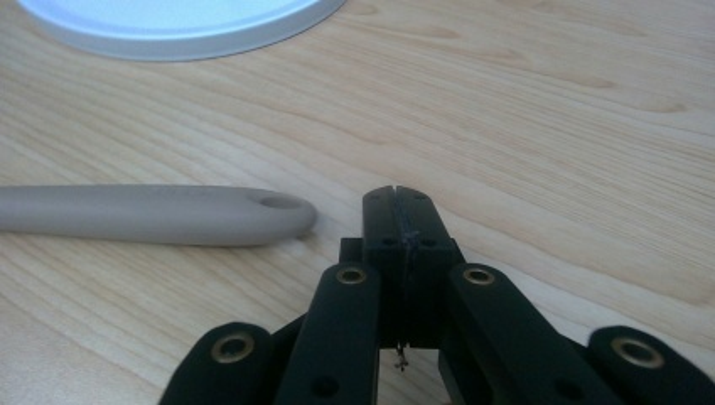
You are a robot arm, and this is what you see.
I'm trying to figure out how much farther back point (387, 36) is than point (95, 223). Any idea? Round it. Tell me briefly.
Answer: My estimate is 8 cm.
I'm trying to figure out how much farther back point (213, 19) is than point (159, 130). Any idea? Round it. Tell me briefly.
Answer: My estimate is 3 cm.
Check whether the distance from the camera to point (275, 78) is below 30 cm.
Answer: Yes
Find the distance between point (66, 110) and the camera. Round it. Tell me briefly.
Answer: Close to 16 cm.
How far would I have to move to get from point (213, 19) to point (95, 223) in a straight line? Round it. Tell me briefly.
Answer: I'd say 12 cm.
